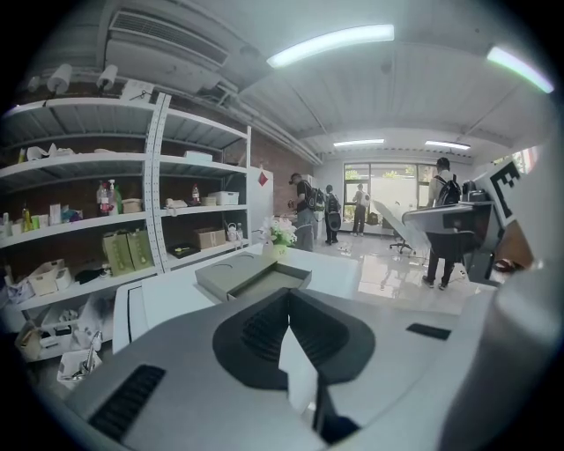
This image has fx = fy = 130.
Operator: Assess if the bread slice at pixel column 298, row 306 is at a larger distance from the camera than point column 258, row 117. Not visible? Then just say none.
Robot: none
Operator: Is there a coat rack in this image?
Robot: no
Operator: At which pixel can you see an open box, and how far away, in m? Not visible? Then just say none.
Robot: column 250, row 277, 0.4 metres
